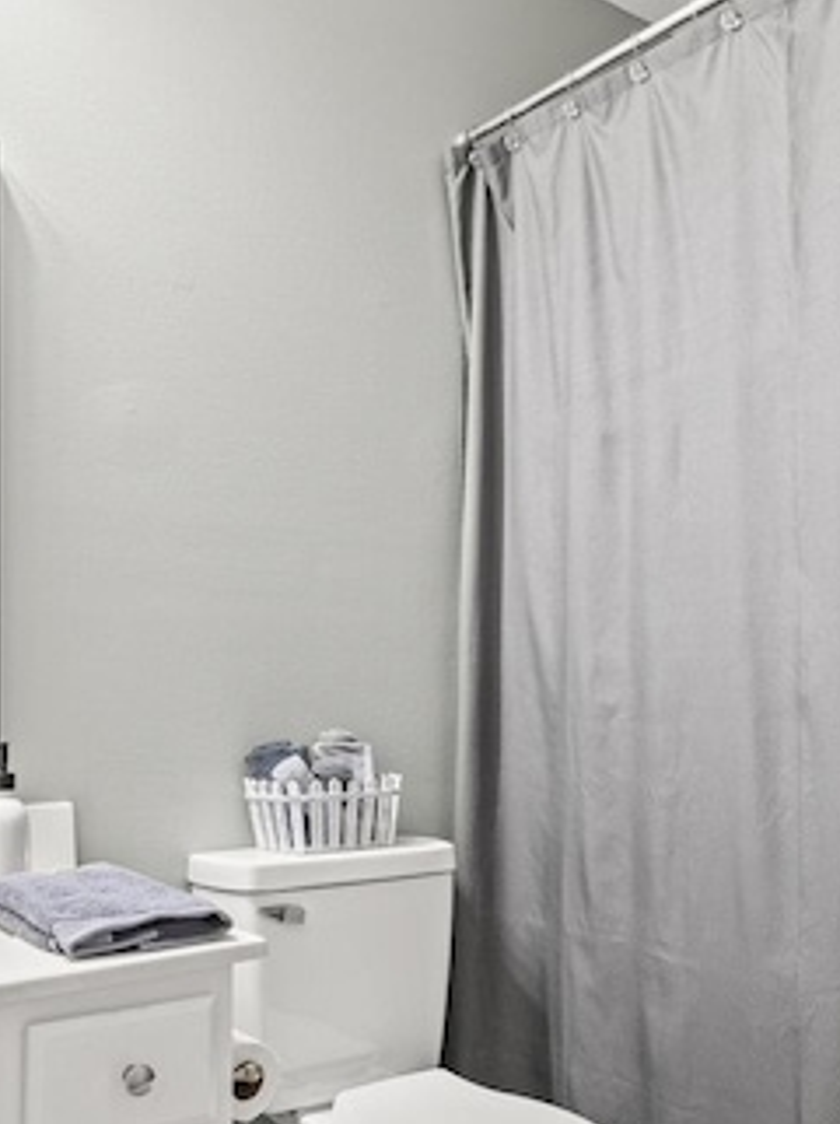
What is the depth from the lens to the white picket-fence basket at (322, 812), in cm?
182.2
